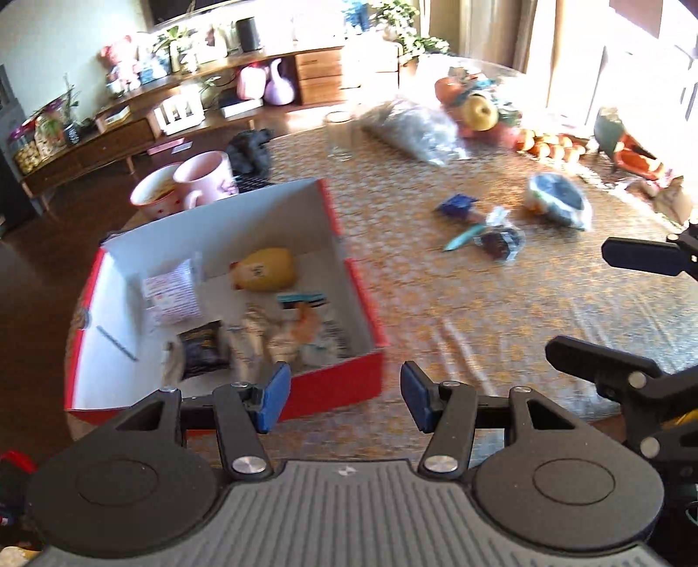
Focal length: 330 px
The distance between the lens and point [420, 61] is four feet.
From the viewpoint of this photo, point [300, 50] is four feet away.
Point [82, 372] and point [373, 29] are seven feet apart.
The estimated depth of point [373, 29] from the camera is five feet.
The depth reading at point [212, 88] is five feet.
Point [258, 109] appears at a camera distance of five feet.
